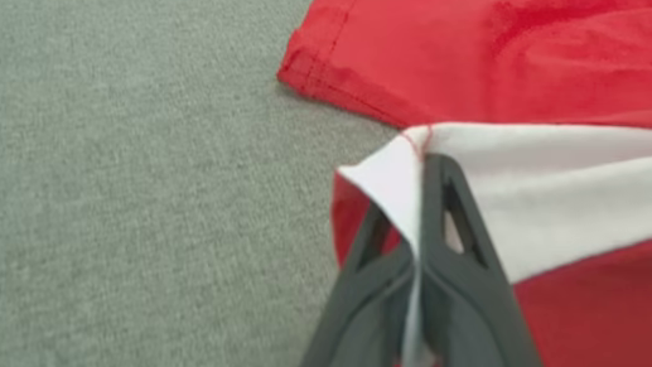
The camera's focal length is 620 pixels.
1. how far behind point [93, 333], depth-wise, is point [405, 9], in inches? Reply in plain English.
That's about 4.1 inches.
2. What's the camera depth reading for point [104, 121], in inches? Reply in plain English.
Estimated at 8.9 inches.
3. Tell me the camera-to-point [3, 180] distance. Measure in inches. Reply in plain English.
That's 8.1 inches.
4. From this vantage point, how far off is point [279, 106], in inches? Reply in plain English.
That's 9.3 inches.
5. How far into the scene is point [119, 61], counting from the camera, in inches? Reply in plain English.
10.0 inches or so.
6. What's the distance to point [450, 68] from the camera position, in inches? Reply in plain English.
The depth is 9.6 inches.
